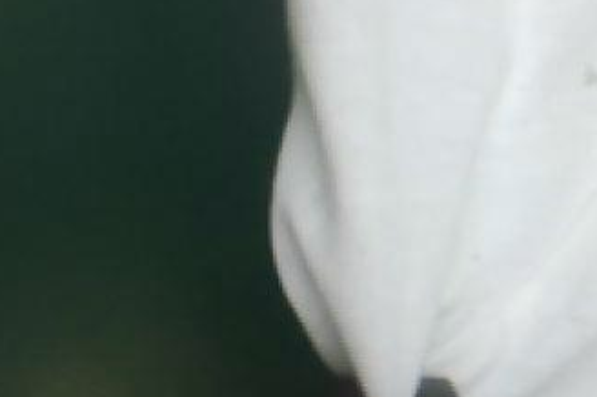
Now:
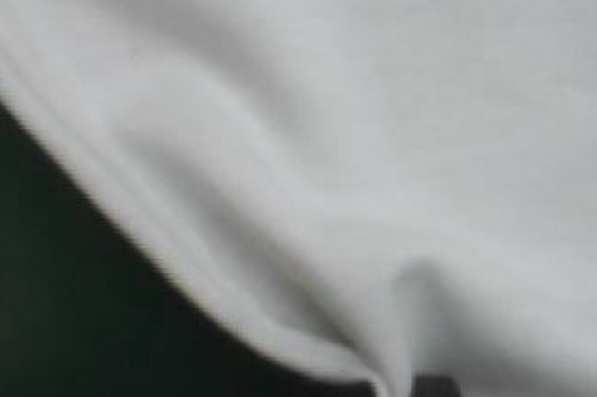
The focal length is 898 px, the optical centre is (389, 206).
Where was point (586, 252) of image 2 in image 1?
out of view
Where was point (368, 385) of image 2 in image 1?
on the gripper
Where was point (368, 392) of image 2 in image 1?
on the gripper
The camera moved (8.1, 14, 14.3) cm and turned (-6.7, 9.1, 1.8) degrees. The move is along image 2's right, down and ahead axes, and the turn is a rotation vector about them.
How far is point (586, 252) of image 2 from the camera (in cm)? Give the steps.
In image 1: out of view, so can't triangulate
Estimated depth: about 13.4 cm
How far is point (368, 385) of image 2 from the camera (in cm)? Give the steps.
In image 1: it moves with the camera, so can't triangulate
Estimated depth: about 11.3 cm
